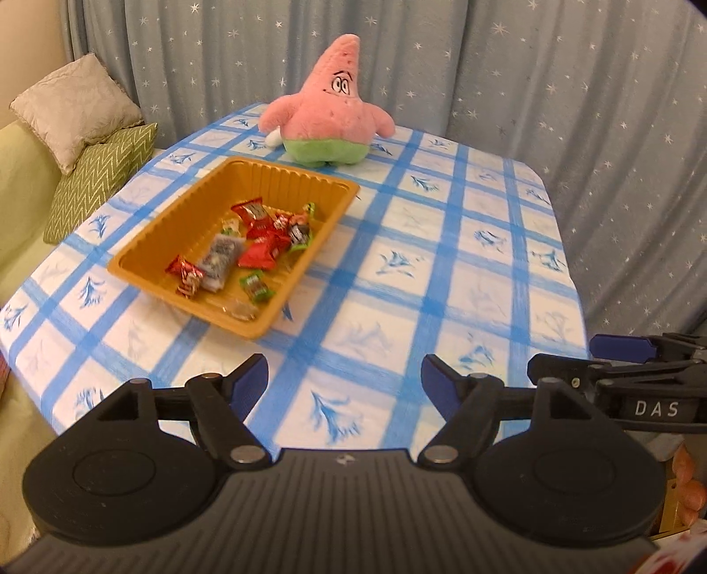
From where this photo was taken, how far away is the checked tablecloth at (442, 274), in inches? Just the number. 16.3
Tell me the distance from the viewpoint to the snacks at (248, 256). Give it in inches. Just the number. 15.1
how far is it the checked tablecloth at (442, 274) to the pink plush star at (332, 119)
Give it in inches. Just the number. 11.6
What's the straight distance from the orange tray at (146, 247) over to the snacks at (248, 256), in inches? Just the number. 5.0
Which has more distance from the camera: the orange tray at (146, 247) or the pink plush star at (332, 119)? pink plush star
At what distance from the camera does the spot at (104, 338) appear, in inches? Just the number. 11.9
